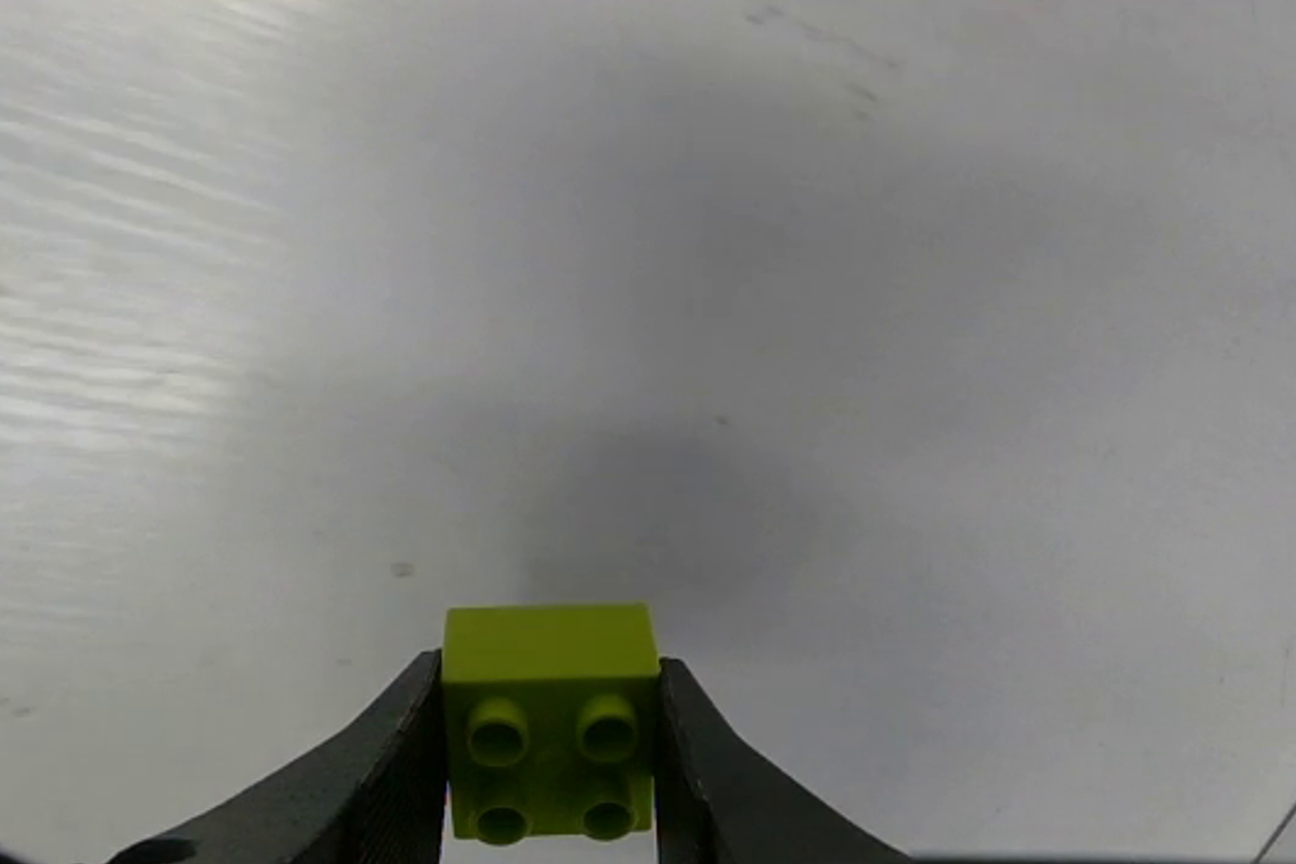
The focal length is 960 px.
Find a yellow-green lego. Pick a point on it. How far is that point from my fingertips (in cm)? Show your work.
Where the fingertips would meet: at (553, 671), depth ≈ 14.9 cm
Yellow-green lego: at (550, 687), depth ≈ 13.3 cm
Ahead = object depth - fingertip depth = 13.3 - 14.9 = -1.6 cm
Right of the fingertips ≈ 0.0 cm
Down from the fingertips ≈ 0.0 cm
Straight-line distance = √(ahead² + right² + down²) = √((-1.6)² + 0.0² + 0.0²) = 1.6 cm
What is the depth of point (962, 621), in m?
0.21
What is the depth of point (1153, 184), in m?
0.17
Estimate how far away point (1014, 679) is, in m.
0.22
